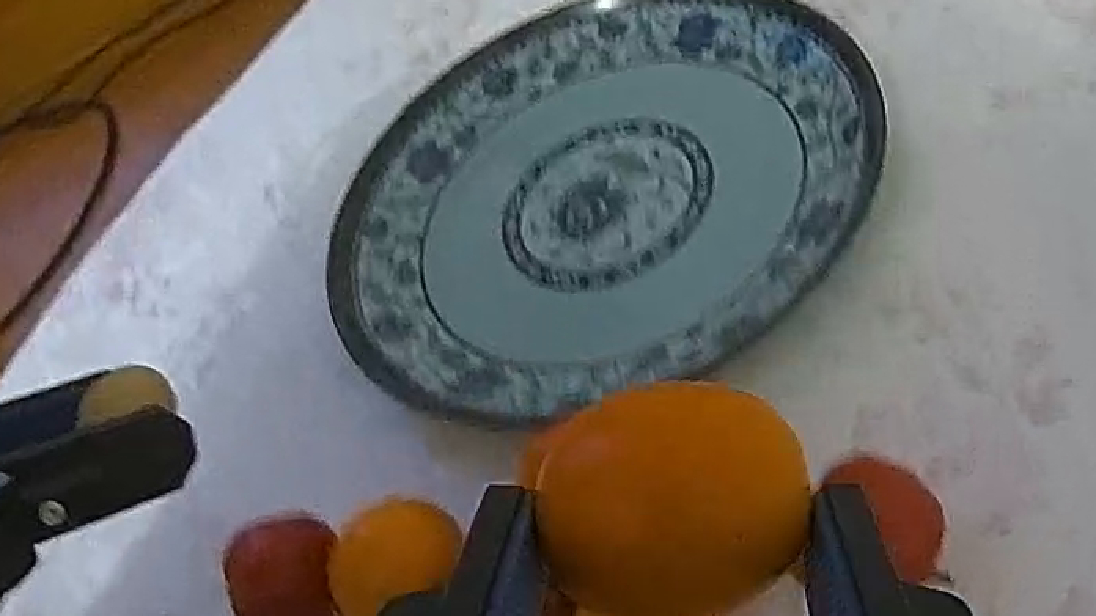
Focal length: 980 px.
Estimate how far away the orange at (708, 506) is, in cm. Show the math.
Real size ≈ 3.3 cm
Opposite edges: (536, 506), (809, 506)
Apparent size = 809 - 536 = 273 px
Depth = focal length × real size / apparent size = 980 × 3.3 / 273 = 11.8 cm
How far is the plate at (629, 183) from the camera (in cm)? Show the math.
Real size ≈ 17.4 cm
Opposite edges: (329, 283), (883, 111)
Apparent size = √((883 - 329)² + (283 - 111)²) = 580 px
Depth = focal length × real size / apparent size = 980 × 17.4 / 580 = 29.4 cm
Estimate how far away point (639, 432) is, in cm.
11.5
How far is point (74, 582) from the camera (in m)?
0.265
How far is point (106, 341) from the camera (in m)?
0.337
